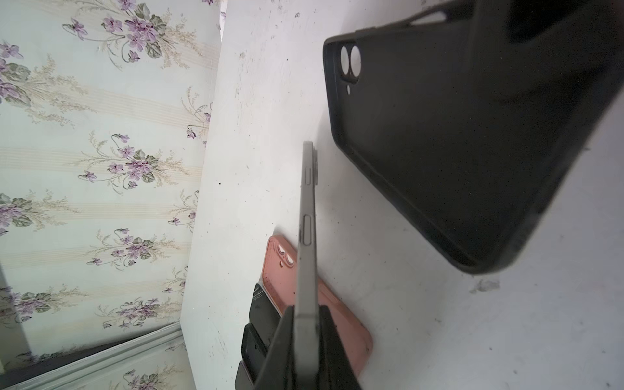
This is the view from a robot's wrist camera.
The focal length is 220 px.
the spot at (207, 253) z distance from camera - 19.0 in
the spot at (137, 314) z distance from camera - 25.2 in
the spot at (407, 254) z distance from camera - 6.1 in
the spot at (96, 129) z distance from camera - 15.5 in
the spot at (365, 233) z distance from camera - 7.1 in
